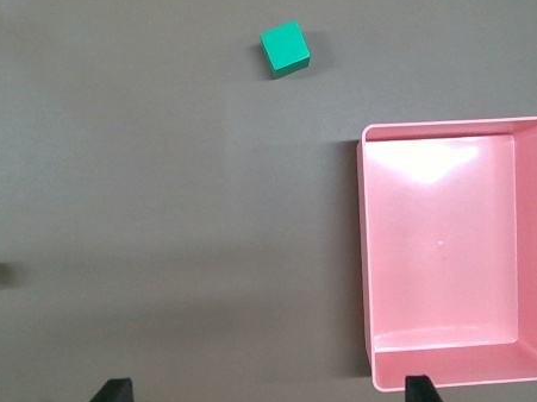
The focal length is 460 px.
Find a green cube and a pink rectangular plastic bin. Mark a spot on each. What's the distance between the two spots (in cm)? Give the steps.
Green cube: at (286, 48), depth ≈ 57.4 cm
Pink rectangular plastic bin: at (462, 196), depth ≈ 63.9 cm
Offset across the image ≈ 30.4 cm
Depth offset = 63.9 − 57.4 = 6.5 cm
Total distance = √(offset across the image² + depth offset²) = √(30.4² + 6.5²) = 31.1 cm
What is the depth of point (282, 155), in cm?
62.8
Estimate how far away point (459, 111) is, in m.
0.629
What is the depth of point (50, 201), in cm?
62.1
